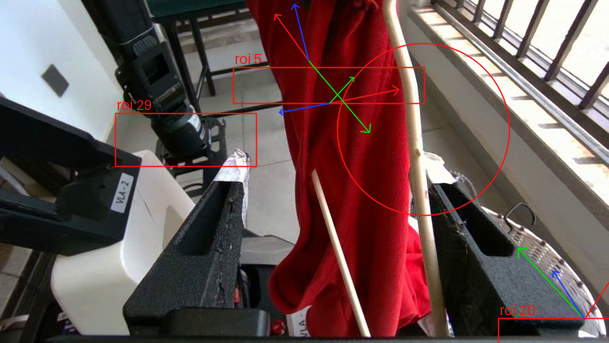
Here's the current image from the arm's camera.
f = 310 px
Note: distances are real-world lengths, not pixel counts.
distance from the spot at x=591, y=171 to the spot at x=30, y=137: 99 centimeters
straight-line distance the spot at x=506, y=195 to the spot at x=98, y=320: 109 centimeters
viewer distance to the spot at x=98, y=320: 26 centimeters
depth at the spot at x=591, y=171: 70 centimeters
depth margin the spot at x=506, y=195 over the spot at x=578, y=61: 20 centimeters
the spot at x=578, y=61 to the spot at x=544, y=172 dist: 30 centimeters
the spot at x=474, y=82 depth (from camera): 100 centimeters
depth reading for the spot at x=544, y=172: 80 centimeters
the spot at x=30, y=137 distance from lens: 25 centimeters
